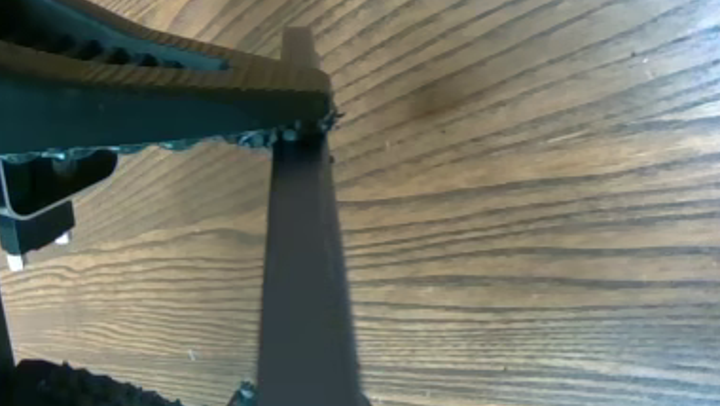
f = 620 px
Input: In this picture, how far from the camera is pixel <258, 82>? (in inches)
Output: 3.2 in.
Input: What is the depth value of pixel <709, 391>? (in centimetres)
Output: 17.7 cm.
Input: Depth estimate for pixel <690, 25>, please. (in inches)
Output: 6.6 in.
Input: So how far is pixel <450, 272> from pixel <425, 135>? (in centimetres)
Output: 5.0 cm.
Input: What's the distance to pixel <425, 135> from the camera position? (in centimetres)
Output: 22.6 cm.
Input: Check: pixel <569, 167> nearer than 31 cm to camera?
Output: Yes.
